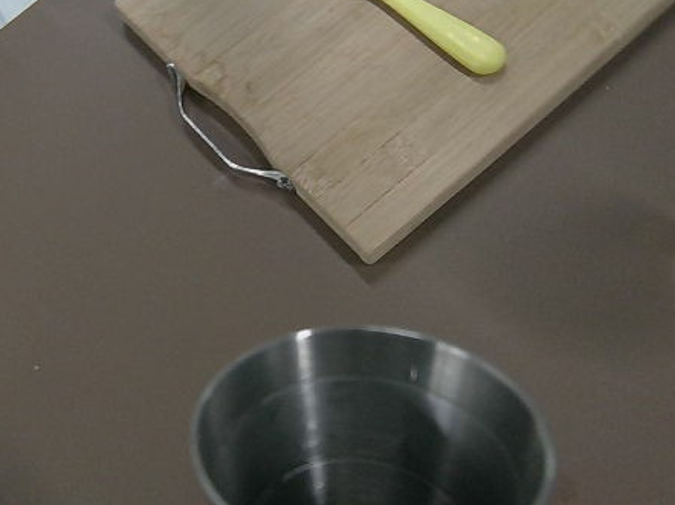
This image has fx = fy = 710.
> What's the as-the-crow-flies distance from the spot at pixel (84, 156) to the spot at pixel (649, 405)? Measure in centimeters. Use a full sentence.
The vector from the spot at pixel (84, 156) to the spot at pixel (649, 405) has a length of 33.3 cm.
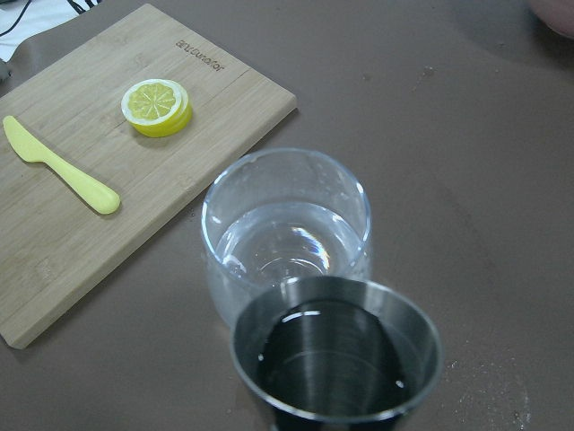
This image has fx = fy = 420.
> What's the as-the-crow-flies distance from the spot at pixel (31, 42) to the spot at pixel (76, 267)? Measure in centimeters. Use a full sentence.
The vector from the spot at pixel (31, 42) to the spot at pixel (76, 267) has a length of 31.8 cm.
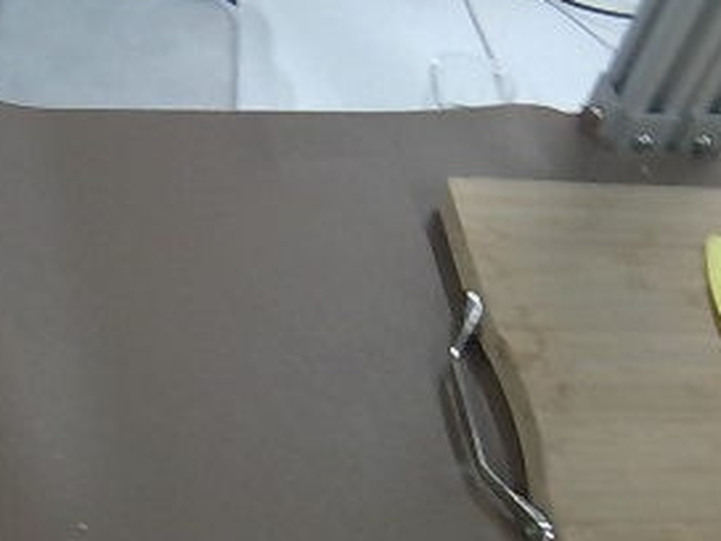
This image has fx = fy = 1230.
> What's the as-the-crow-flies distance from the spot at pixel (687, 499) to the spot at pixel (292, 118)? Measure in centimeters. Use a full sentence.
The vector from the spot at pixel (687, 499) to the spot at pixel (292, 118) has a length of 27.9 cm.
